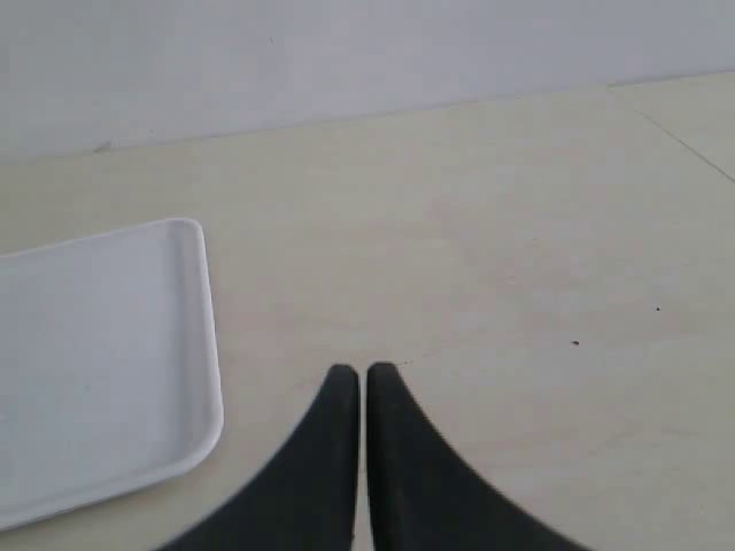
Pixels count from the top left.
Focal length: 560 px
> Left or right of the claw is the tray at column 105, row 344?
left
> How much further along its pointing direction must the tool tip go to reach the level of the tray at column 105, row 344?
~23.3cm
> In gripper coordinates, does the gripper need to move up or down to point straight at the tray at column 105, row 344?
down
